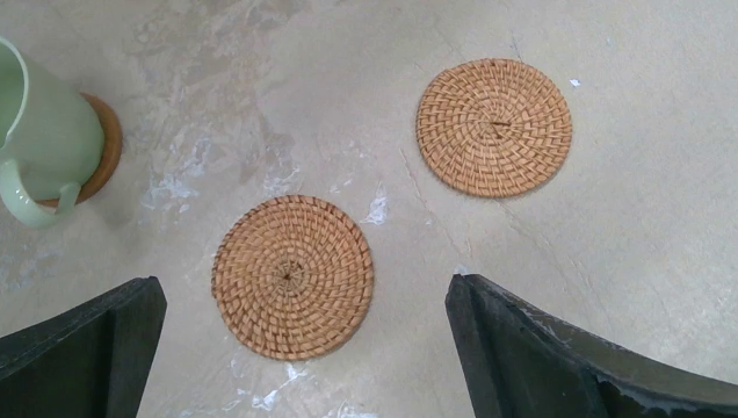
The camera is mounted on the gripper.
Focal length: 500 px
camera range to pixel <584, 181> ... 0.33 m
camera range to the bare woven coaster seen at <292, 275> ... 0.32 m
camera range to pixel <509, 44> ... 0.35 m
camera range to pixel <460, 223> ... 0.33 m
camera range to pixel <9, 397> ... 0.07 m
